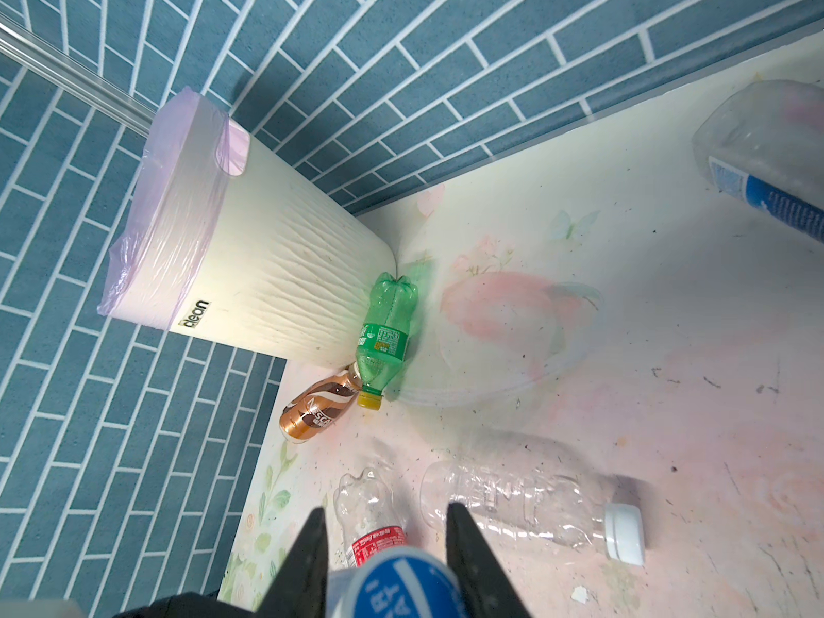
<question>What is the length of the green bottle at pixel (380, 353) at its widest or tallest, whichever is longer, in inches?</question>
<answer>~6.0 inches</answer>
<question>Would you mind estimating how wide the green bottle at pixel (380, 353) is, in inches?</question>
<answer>~2.3 inches</answer>
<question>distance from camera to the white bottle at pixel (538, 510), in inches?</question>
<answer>~11.3 inches</answer>
